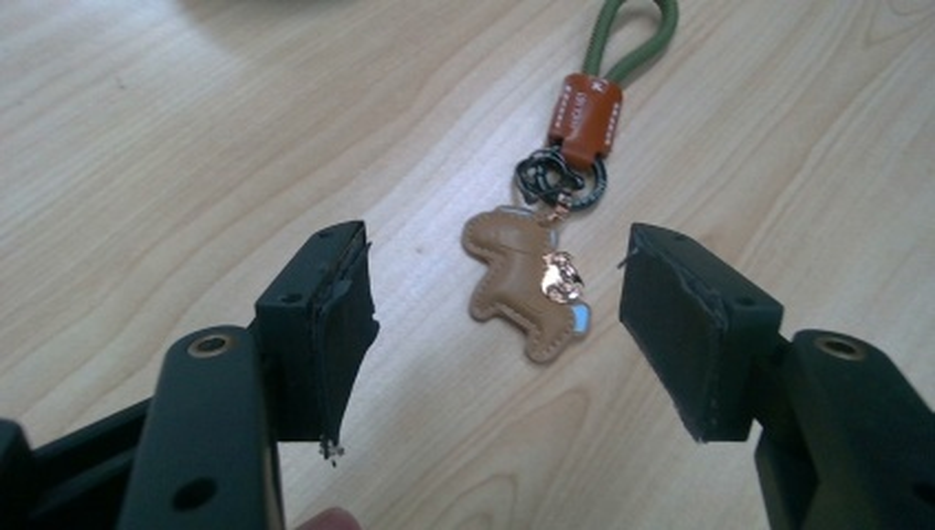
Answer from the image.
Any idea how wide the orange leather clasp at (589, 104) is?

Around 2 cm across.

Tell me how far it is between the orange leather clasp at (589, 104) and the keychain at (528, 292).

Looks like 8 cm.

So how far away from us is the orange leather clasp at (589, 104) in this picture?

Roughly 19 cm.

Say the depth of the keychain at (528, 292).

That's 17 cm.

